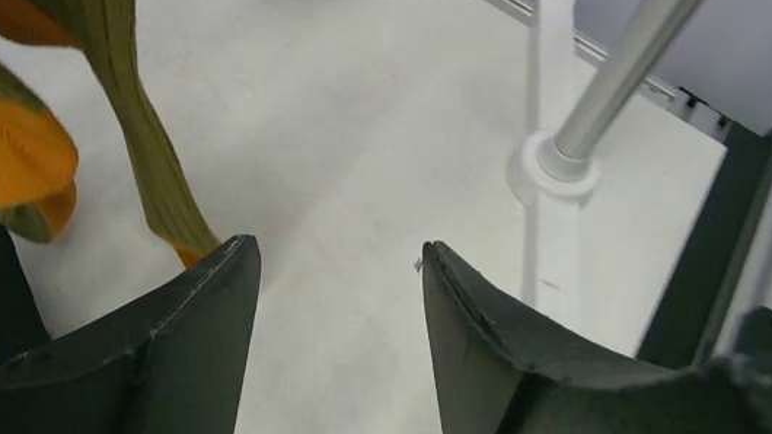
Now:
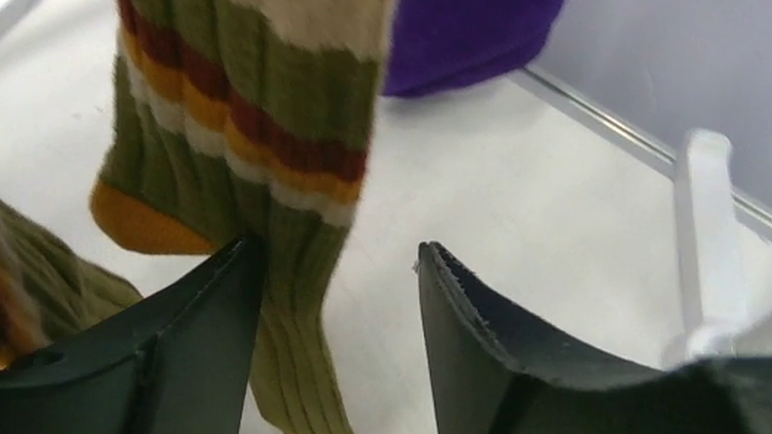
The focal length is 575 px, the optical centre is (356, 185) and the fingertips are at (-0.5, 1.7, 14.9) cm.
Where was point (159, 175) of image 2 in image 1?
out of view
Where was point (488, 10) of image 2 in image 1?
out of view
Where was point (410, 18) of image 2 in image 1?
out of view
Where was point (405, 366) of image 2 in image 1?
[290, 180]
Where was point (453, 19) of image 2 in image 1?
out of view
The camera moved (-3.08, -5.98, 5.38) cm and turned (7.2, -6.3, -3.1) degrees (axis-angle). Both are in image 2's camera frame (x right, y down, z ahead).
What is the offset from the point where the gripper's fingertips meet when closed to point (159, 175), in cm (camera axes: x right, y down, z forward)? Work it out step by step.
Match in image 1: out of view, so can't triangulate
Estimated depth ≈ 15.0 cm
Right of the camera = (x - centre x) × depth / focal length = (159 - 356) × 15.0 / 575 = -5.1 cm
Down from the camera = (y - centre y) × depth / focal length = (175 - 185) × 15.0 / 575 = -0.3 cm
Offset = (right, down, depth) - fingertips = (-5.1, -0.3, 15.0) - (-0.5, 1.7, 14.9) = (-4.6, -2.0, 0.1) cm
Between the fingers? maybe
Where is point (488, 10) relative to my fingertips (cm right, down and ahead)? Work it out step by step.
Match in image 1: out of view, so can't triangulate
Estimated depth ≈ 36.4 cm
Right of the camera = (x - centre x) × depth / focal length = (488 - 356) × 36.4 / 575 = 8.4 cm
Down from the camera = (y - centre y) × depth / focal length = (10 - 185) × 36.4 / 575 = -11.1 cm
Offset = (right, down, depth) - fingertips = (8.4, -11.1, 36.4) - (-0.5, 1.7, 14.9) = (8.9, -12.8, 21.5) cm
Between the fingers? no
